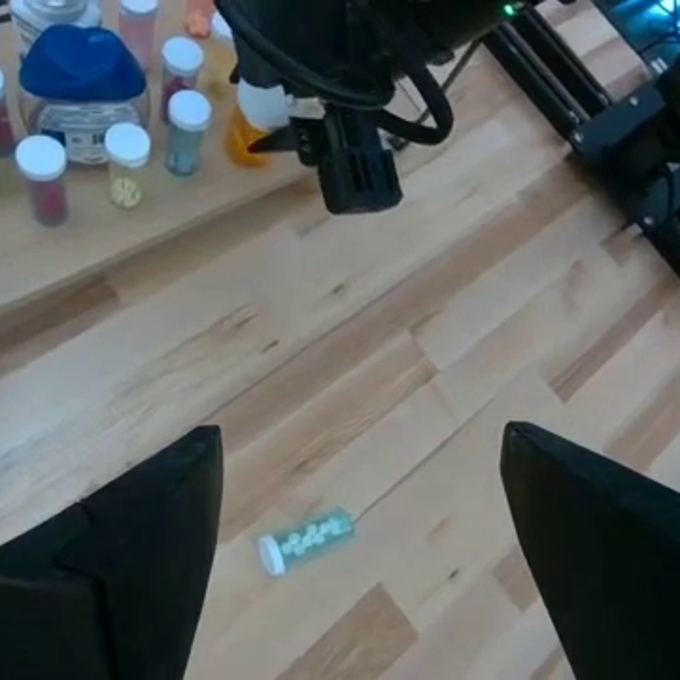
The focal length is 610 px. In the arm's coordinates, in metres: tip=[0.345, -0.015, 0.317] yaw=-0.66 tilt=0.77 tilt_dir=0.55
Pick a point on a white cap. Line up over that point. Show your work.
White cap: at (38, 152)
Going straight down, the gripper lands at: (161, 543)
Offset right in the image ≈ -0.098 m
Offset up in the image ≈ 0.204 m
Image right, in the arm's axes = (cos(yaw), sin(yaw)) = (cos(-0.66), sin(-0.66)) = (0.790, -0.613)
Image up, in the arm's axes = (-sin(yaw), cos(yaw)) = (0.613, 0.790)
Move = offset right · image right + offset up · image up = -0.098 · (0.790, -0.613) + 0.204 · (0.613, 0.790) = (0.048, 0.221) m
Target = tip + move = (0.345, -0.015) + (0.048, 0.221) = (0.393, 0.206) m
Length of the move = √(0.048² + 0.221²) = 0.226 m
Already lined up (within 0.02 m)? 0.226 ≥ 0.02, so no
